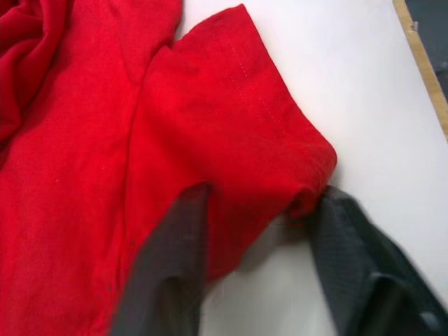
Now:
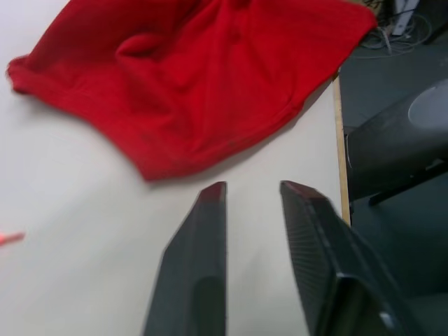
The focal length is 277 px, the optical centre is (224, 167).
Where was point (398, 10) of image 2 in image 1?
out of view
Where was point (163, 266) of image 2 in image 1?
on the gripper
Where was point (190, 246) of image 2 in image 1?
on the gripper
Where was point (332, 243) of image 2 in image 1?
on the gripper
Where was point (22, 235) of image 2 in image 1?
out of view
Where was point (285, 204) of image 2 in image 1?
on the gripper
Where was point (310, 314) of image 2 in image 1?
on the gripper
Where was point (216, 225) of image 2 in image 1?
on the gripper
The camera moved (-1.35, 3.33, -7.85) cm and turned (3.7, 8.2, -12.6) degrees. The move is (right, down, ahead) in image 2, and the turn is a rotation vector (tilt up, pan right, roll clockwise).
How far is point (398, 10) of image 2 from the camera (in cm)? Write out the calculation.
In image 1: out of view, so can't triangulate
Estimated depth ≈ 121.7 cm
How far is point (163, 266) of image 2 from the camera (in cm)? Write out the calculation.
In image 1: it moves with the camera, so can't triangulate
Estimated depth ≈ 6.2 cm
